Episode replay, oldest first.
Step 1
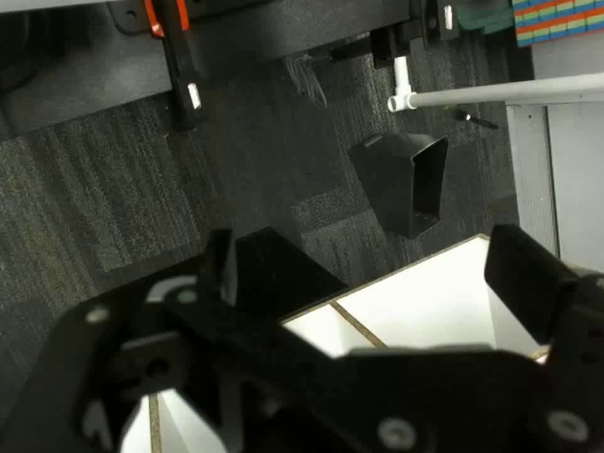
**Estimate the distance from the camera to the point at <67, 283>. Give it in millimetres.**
1067 millimeters

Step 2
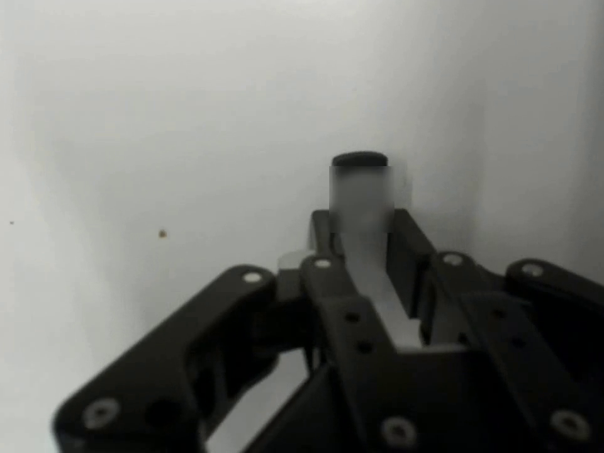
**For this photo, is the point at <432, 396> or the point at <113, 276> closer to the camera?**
The point at <432, 396>

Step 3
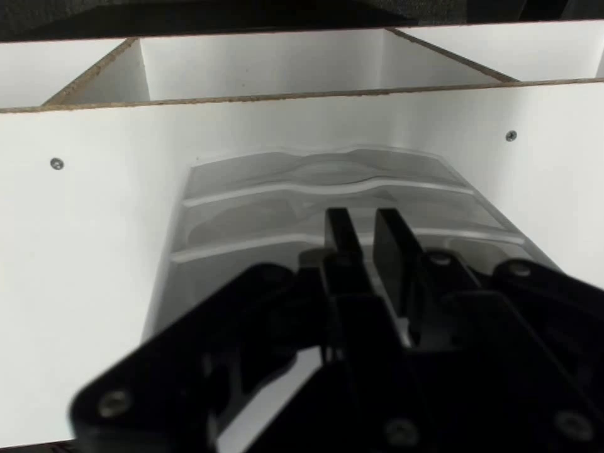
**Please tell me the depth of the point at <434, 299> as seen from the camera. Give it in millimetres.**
111 millimeters

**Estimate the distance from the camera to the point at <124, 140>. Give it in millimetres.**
295 millimeters

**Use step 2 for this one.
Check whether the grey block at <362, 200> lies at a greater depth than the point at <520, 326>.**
Yes

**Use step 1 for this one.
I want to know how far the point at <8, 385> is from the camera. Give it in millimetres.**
1075 millimeters

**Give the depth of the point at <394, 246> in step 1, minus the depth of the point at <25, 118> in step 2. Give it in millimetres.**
1207 millimeters

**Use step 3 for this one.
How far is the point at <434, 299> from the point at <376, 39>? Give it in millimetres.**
515 millimeters

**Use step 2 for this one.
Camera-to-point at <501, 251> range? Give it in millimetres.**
180 millimeters

